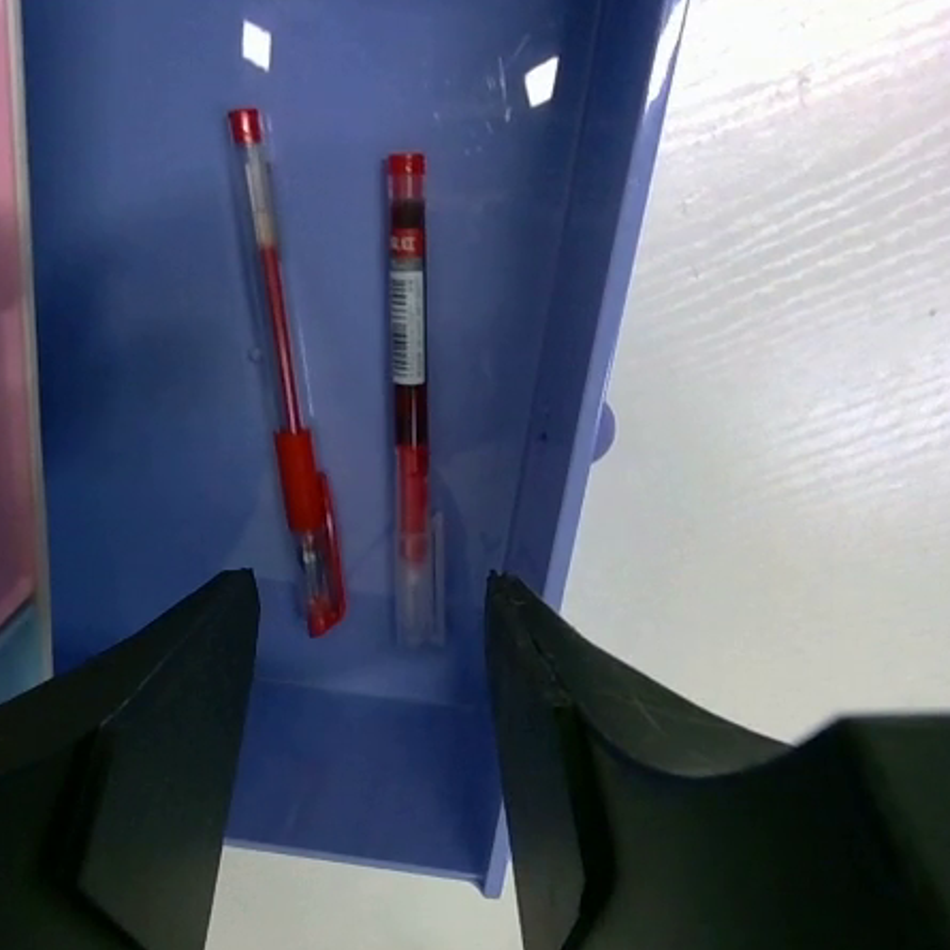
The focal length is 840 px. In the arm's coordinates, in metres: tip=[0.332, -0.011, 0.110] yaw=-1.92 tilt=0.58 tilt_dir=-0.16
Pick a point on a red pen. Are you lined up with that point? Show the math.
Red pen: at (304, 485)
Where the gripper would land: (414, 453)
Gap right in the picture: about -0.031 m
Gap up in the picture: about -0.010 m
Picture right, in the arm's axes = (cos(yaw), sin(yaw)) = (cos(-1.92), sin(-1.92)) = (-0.342, -0.940)
Picture up, in the arm's axes = (-sin(yaw), cos(yaw)) = (0.940, -0.342)
Move = gap right * picture right + gap up * picture up = -0.031 * (-0.342, -0.940) + (-0.010) * (0.940, -0.342) = (0.001, 0.033) m
Target = tip + move = (0.332, -0.011) + (0.001, 0.033) = (0.333, 0.022) m
Length of the move = sqrt(0.001^2 + 0.033^2) = 0.033 m
Lined up (within 0.02 m)? 0.033 >= 0.02, so no
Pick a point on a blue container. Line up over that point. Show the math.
Blue container: at (524, 77)
Where the gripper would land: (414, 453)
Gap right in the picture: about 0.028 m
Gap up in the picture: about 0.096 m
Picture right, in the arm's axes = (cos(yaw), sin(yaw)) = (cos(-1.92), sin(-1.92)) = (-0.342, -0.940)
Picture up, in the arm's axes = (-sin(yaw), cos(yaw)) = (0.940, -0.342)
Move = gap right * picture right + gap up * picture up = 0.028 * (-0.342, -0.940) + 0.096 * (0.940, -0.342) = (0.081, -0.059) m
Target = tip + move = (0.332, -0.011) + (0.081, -0.059) = (0.413, -0.070) m
Length of the move = sqrt(0.081^2 + (-0.059)^2) = 0.100 m
Already lined up (within 0.02 m)? 0.100 >= 0.02, so no
